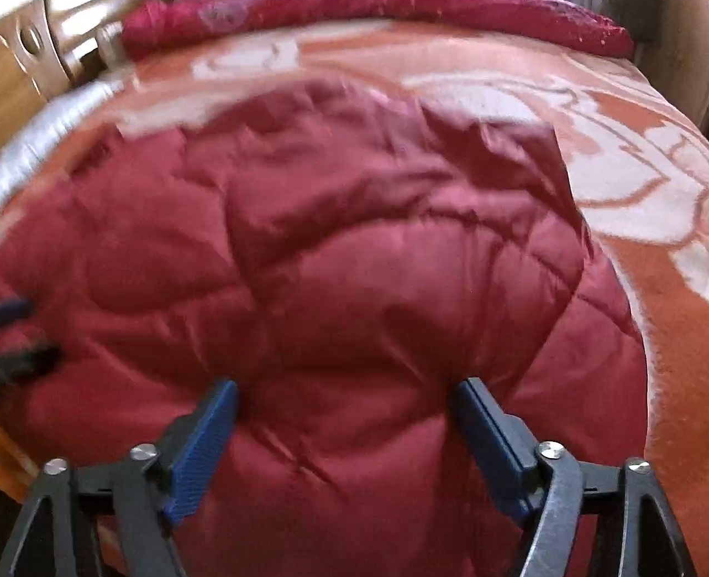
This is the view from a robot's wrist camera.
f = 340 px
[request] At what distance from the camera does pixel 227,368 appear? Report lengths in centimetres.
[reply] 12.1 centimetres.
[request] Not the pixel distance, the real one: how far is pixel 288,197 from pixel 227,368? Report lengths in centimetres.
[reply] 7.7 centimetres.
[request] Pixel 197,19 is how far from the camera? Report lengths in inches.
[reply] 31.2 inches.
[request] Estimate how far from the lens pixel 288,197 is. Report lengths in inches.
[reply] 5.7 inches.
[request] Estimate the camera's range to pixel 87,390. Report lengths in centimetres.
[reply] 11.1 centimetres.
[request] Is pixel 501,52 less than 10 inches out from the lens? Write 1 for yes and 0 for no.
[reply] 0
